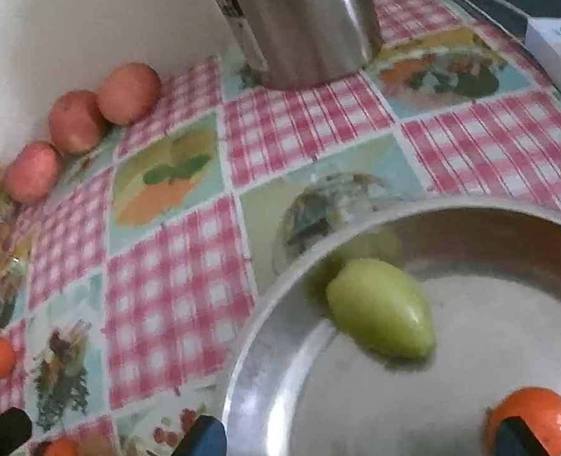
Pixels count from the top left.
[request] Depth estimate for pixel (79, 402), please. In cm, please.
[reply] about 23.2 centimetres
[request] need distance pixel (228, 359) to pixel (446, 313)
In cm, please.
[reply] about 10.6 centimetres
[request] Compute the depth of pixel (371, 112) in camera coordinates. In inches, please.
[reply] about 10.4 inches
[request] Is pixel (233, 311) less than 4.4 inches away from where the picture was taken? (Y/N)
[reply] N
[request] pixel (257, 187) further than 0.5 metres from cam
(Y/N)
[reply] N
